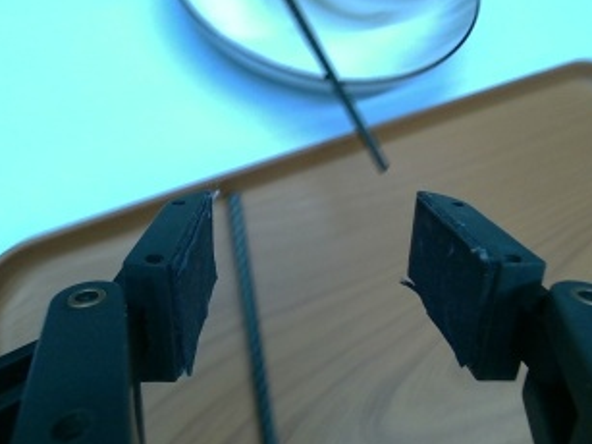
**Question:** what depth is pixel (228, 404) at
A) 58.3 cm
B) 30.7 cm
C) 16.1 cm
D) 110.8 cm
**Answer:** C) 16.1 cm

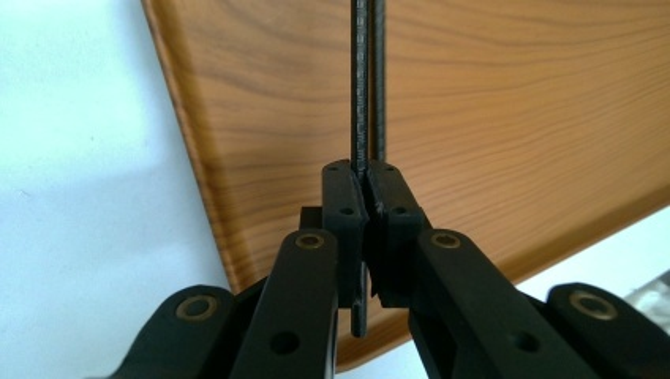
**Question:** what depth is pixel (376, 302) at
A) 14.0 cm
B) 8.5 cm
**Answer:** A) 14.0 cm

